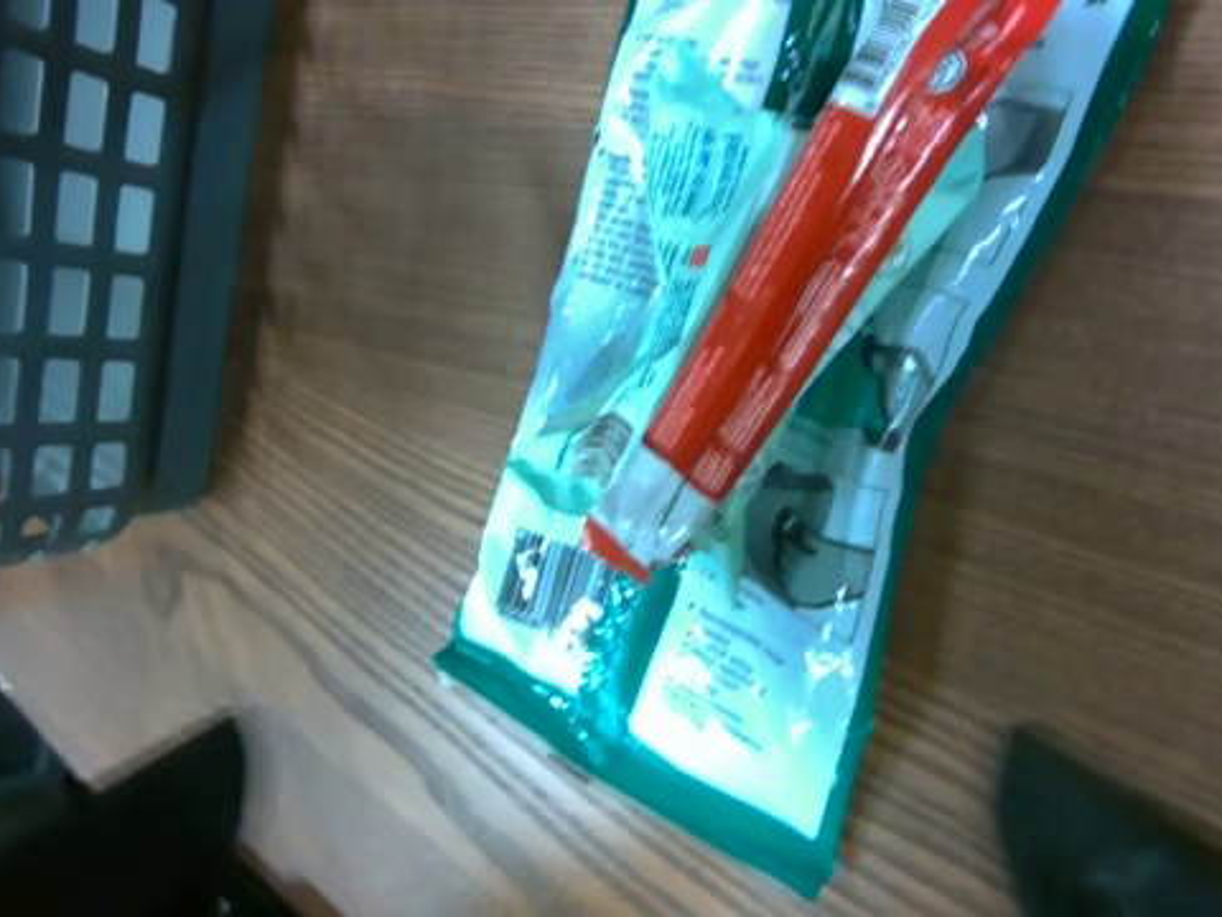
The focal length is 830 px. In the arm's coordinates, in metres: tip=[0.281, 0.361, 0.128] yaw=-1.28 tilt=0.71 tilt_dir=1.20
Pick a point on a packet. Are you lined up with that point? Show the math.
Packet: at (711, 704)
Where the gripper would land if it went straight down: (930, 591)
Gap right in the picture ≈ -0.055 m
Gap up in the picture ≈ -0.035 m
Picture right, in the arm's axes = (cos(yaw), sin(yaw)) = (cos(-1.28), sin(-1.28)) = (0.287, -0.958)
Picture up, in the arm's axes = (-sin(yaw), cos(yaw)) = (0.958, 0.287)
Move = gap right × picture right + gap up × picture up = -0.055 × (0.287, -0.958) + (-0.035) × (0.958, 0.287) = (-0.049, 0.043) m
Target = tip + move = (0.281, 0.361) + (-0.049, 0.043) = (0.232, 0.404) m
Distance to move = √((-0.049)² + 0.043²) = 0.065 m
Lined up (within 0.02 m)? 0.065 ≥ 0.02, so no
